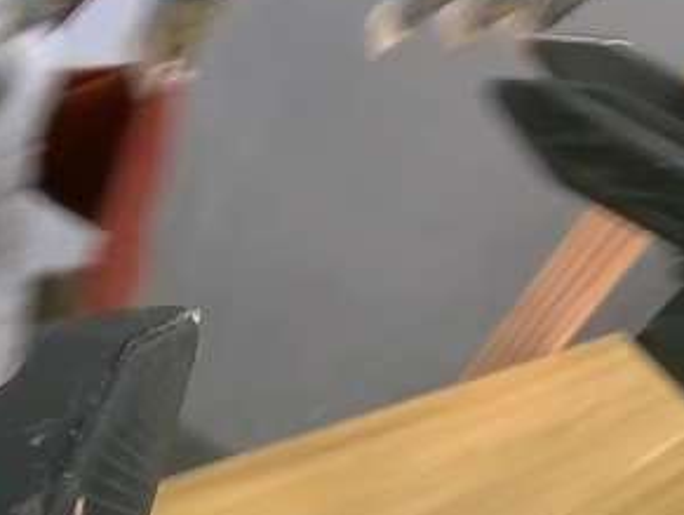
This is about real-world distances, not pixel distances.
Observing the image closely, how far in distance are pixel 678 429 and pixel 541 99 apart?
397 millimetres

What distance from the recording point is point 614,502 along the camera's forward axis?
48.6 cm

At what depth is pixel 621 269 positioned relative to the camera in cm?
61.6

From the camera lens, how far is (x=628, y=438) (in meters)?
0.549

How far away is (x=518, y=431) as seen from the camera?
52.4 centimetres

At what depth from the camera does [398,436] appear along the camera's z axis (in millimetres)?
491

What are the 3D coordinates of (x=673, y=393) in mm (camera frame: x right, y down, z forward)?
(227, 93, 606)

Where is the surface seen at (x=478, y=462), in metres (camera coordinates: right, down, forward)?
(0.074, 0.111, 0.489)

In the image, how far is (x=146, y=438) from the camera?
0.086 meters

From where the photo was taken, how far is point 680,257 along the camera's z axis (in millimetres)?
259

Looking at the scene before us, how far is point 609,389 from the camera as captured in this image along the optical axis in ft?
1.951

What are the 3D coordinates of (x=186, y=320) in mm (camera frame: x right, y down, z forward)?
(-16, 7, 99)

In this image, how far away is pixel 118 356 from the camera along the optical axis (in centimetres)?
8.1
